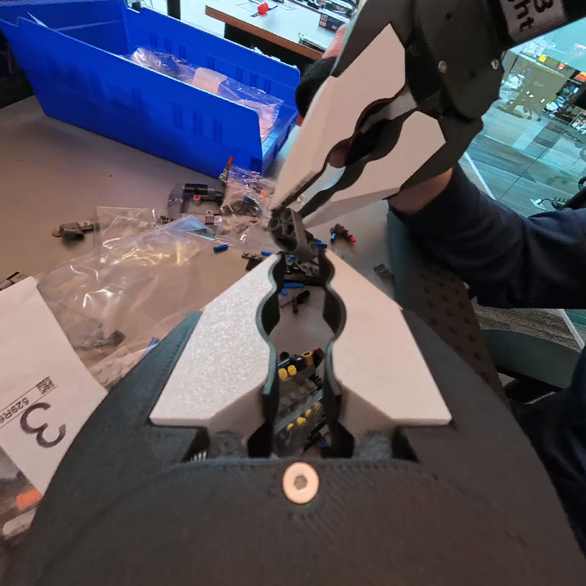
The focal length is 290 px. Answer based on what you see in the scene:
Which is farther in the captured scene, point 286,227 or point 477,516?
point 286,227

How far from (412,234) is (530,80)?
15.661 ft

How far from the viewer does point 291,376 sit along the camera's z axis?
0.684 feet

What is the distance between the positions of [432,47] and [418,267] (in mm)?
233

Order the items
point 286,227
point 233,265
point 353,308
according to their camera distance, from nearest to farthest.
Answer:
1. point 353,308
2. point 286,227
3. point 233,265

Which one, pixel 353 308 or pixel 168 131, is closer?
pixel 353 308

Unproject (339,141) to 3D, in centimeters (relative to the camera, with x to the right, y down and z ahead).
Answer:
(2.2, -7.0, 12.9)

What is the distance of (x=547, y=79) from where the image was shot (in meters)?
3.24

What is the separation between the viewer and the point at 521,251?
1.102ft

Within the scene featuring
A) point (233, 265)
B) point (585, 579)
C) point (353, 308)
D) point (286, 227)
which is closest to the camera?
point (585, 579)

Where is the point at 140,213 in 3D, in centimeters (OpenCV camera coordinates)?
(-14.3, -7.5, 27.3)

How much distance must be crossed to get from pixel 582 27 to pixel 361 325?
4952 mm

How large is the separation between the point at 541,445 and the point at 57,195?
0.55 metres

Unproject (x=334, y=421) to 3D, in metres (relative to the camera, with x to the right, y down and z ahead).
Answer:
(0.028, 0.086, 0.197)

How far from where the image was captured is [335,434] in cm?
20.8

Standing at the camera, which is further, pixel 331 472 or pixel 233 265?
pixel 233 265

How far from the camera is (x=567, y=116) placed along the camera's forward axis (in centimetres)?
341.0

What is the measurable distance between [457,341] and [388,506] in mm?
276

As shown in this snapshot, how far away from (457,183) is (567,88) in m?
4.92

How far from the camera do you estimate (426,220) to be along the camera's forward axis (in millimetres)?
317

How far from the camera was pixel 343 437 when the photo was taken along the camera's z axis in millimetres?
205

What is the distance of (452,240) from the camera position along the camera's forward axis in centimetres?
33.0

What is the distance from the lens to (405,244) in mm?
357
